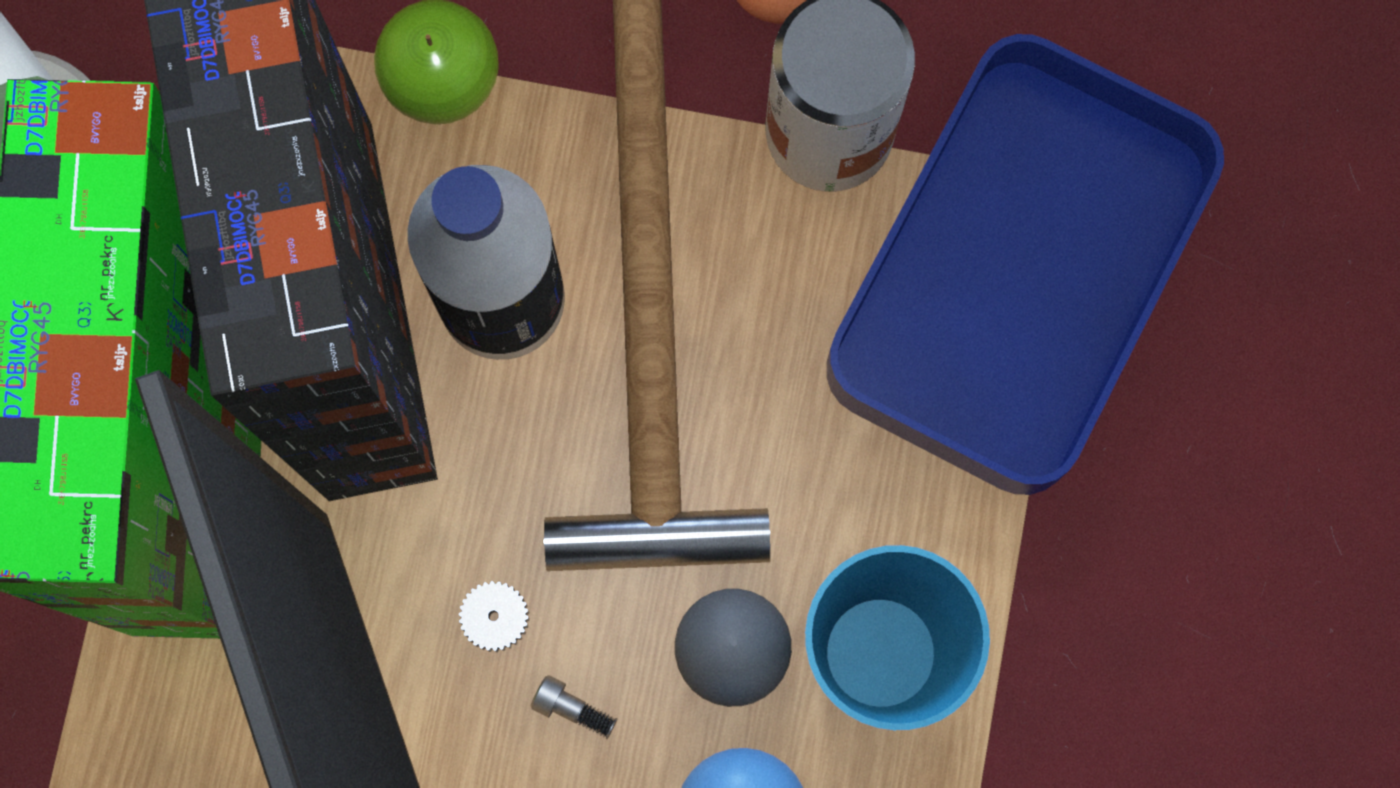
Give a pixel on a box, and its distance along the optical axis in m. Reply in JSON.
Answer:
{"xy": [86, 353], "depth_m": 0.904}

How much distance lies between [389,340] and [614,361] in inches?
6.36

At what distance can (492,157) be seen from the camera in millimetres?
1200

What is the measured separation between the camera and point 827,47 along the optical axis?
3.557ft

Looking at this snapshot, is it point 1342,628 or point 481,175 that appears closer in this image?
point 481,175

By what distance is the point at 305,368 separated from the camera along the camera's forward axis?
34.75 inches

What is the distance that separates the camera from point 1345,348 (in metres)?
1.184

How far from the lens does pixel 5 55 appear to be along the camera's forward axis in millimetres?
1016

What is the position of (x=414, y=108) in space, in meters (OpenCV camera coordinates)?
(-0.142, -0.142, 1.164)

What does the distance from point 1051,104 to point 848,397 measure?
19.3 centimetres

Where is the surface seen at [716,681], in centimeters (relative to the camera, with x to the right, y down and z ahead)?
(0.8, 13.6, 110.3)

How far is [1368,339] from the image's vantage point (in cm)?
118.5

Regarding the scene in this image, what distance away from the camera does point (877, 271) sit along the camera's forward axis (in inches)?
45.66

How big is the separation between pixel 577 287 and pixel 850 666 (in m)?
0.236

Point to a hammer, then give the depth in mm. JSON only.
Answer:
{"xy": [650, 349], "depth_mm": 1156}

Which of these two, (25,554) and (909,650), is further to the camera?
(909,650)

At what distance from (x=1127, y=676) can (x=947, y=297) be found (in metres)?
0.209

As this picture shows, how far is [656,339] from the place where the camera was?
1158 millimetres

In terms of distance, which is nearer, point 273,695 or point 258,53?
point 273,695
